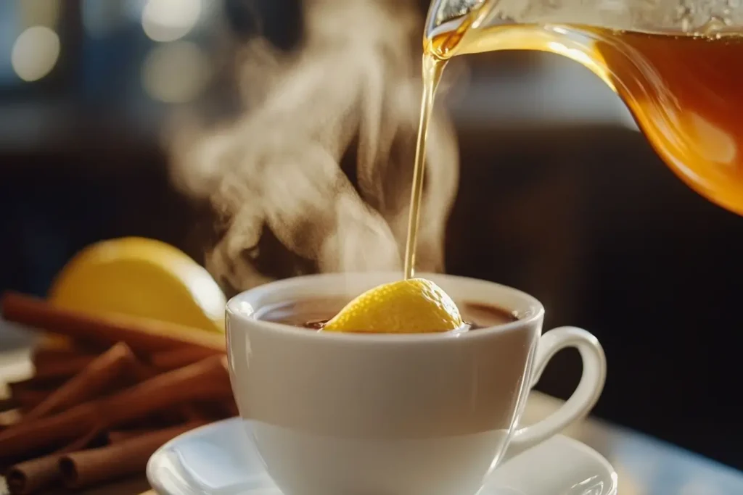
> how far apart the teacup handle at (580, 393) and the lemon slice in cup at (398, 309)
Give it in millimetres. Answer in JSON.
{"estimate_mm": 61}
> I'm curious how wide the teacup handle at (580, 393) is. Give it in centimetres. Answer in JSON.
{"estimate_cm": 1.9}
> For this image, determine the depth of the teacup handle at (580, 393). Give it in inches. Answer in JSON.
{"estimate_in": 13.0}
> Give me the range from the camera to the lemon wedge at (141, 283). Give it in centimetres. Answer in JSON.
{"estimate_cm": 46.3}
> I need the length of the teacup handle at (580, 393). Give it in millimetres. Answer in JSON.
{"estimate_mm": 41}
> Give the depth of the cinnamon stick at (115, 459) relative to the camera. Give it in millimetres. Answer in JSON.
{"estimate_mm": 348}
